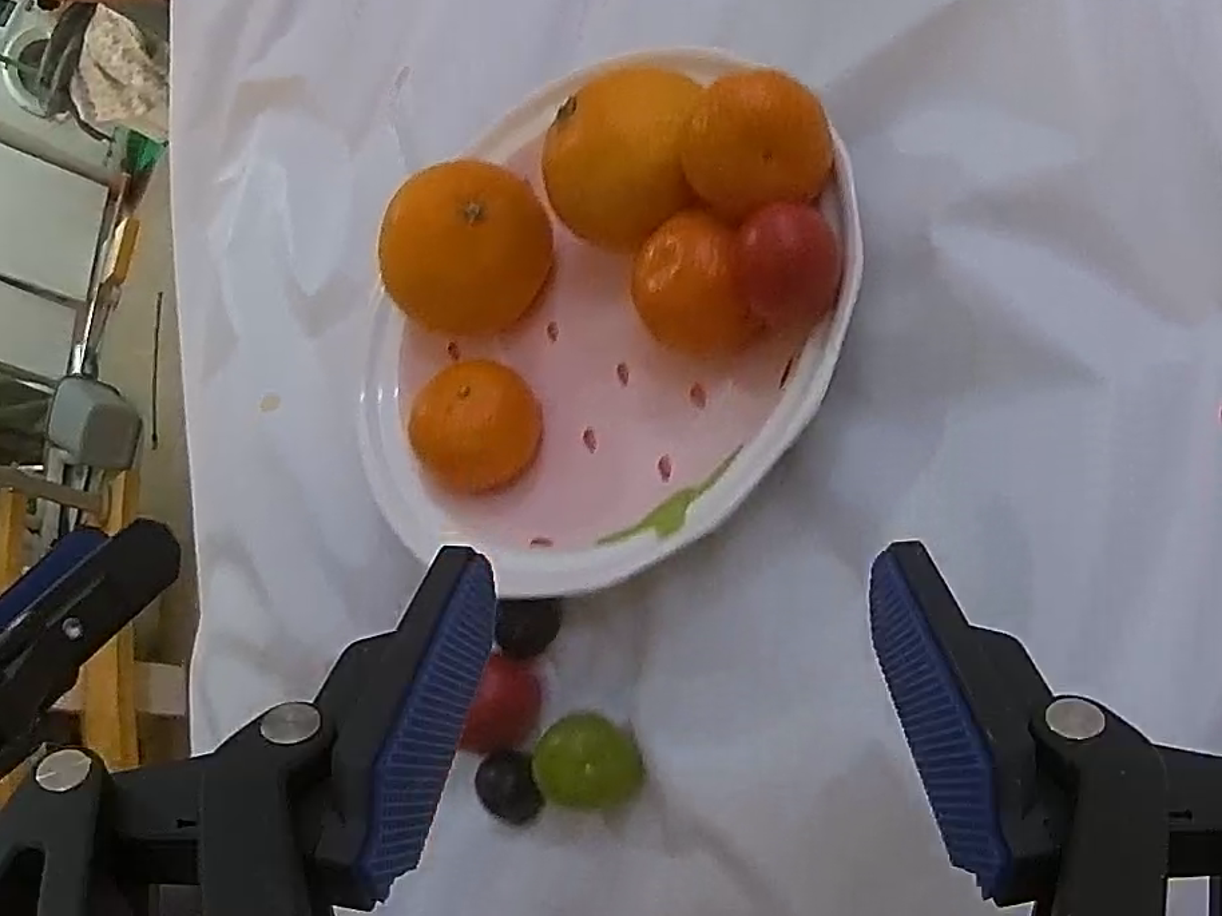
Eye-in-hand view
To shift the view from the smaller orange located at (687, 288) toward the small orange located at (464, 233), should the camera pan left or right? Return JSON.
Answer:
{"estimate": "left"}
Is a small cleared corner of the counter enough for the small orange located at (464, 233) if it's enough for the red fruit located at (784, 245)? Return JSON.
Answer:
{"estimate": "no"}
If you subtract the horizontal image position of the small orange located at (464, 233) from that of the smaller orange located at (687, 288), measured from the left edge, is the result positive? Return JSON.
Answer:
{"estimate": "yes"}
